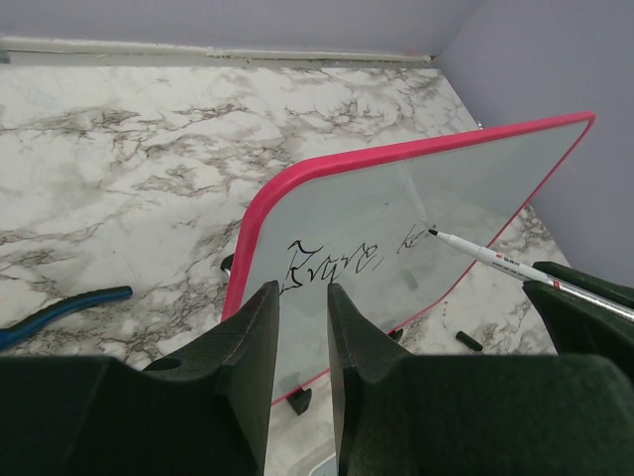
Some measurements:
Query: Estimate how far from the lens the surface at (134, 40) is. Answer in inches. Just the number.
Result: 18.9
Query: I'd like the distance from the camera to the surface at (444, 39). Answer in inches. Just the number.
Result: 33.2
Query: For this image, determine the depth of the surface at (126, 452). Answer in inches. Just the number.
Result: 1.6
